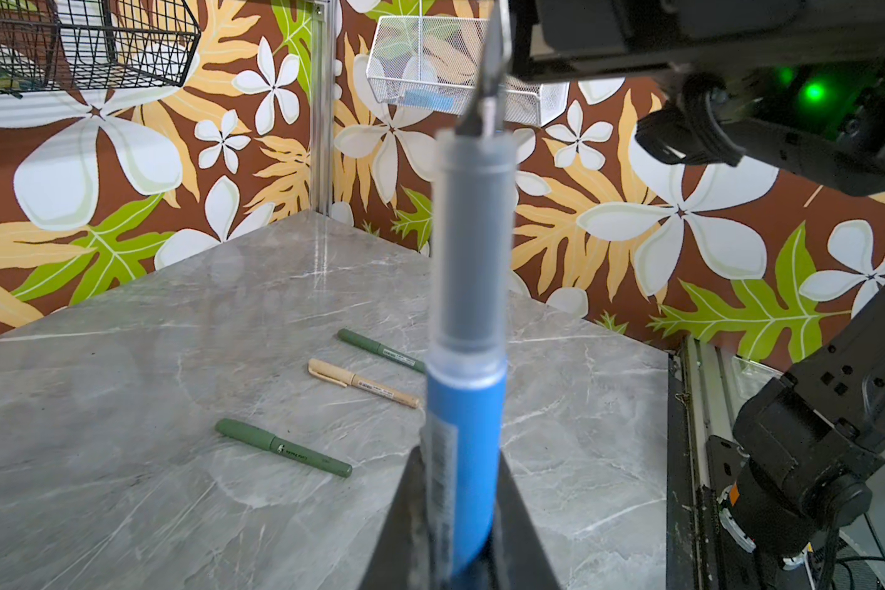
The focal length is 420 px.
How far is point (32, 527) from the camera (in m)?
0.32
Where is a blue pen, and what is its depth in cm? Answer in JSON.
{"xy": [474, 443], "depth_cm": 6.0}
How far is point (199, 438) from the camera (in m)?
0.40
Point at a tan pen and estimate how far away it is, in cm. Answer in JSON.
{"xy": [324, 370], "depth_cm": 48.7}
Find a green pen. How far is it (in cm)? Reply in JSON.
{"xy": [236, 430], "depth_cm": 40.2}
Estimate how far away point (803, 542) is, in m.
0.35
